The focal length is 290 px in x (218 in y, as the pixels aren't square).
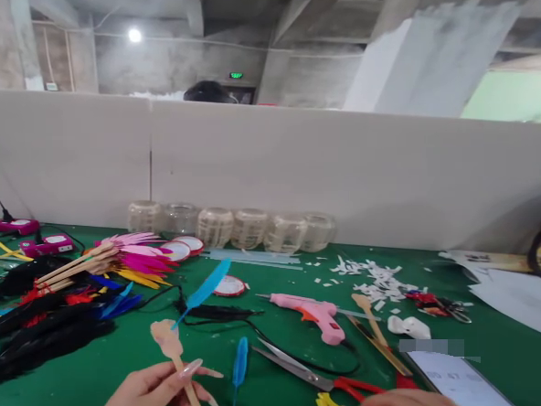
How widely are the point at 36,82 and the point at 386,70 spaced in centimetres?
447.9

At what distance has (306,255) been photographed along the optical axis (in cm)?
73.0

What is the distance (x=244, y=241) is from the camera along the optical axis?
0.68m

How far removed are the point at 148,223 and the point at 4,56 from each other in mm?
4454

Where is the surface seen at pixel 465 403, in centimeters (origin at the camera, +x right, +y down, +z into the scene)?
(21.4, 29.9, 35.0)

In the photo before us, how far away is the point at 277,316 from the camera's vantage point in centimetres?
44.7

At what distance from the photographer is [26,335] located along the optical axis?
27.1 centimetres

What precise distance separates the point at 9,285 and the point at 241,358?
0.40m

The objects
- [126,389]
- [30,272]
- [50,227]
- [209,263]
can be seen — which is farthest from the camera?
[50,227]

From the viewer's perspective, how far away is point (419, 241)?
0.93 m

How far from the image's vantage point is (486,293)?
674 mm

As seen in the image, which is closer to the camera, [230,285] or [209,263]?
[230,285]

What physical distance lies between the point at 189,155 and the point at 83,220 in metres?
0.37

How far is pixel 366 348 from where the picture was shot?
1.356 feet

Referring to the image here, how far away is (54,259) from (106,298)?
0.574 feet

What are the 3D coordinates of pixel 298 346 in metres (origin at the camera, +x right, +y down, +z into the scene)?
(0.041, 0.263, 0.387)

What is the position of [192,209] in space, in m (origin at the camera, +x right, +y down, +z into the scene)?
(-0.181, 0.021, 0.669)

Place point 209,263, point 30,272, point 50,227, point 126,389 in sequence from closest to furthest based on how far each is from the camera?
point 126,389 < point 30,272 < point 209,263 < point 50,227

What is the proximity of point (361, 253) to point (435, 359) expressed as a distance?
0.40 metres

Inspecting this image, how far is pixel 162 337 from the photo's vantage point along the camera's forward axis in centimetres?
26.1

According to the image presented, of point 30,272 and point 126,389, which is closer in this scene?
point 126,389

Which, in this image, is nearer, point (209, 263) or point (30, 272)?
point (30, 272)

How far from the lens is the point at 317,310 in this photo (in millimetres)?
462
